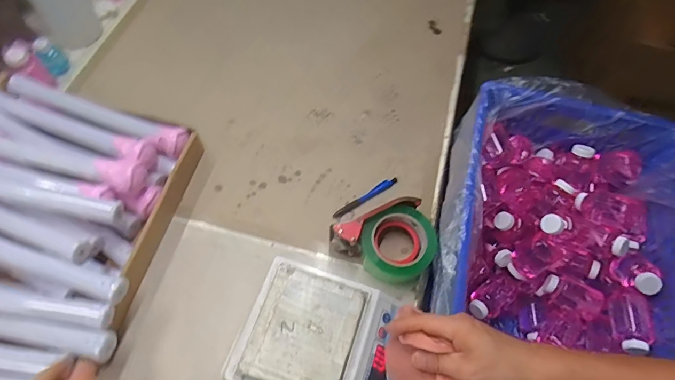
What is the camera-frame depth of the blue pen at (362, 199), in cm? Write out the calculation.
Edges: (332, 217), (397, 177)
True size parallel to the image plane: about 12.8 cm
Size in the image = sqrt((397 - 332)^2 + (217 - 177)^2) = 76 px
Focal length: about 410 px
Distance from the camera = focal length * true size / size in the image = 410 * 12.8 / 76 = 69.1 cm
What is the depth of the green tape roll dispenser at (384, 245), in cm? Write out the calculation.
Edges: (335, 251), (425, 216)
True size parallel to the image plane: about 14.4 cm
Size in the image = sqrt((425 - 335)^2 + (251 - 216)^2) = 97 px
Distance from the camera = focal length * true size / size in the image = 410 * 14.4 / 97 = 60.9 cm
